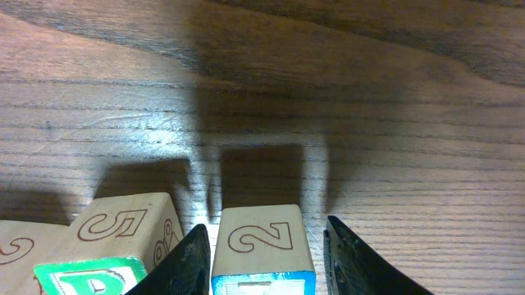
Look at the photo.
> gap between jaw tips and the wooden letter block at (263, 265)? Measure in mm. Roughly is fine.
18 millimetres
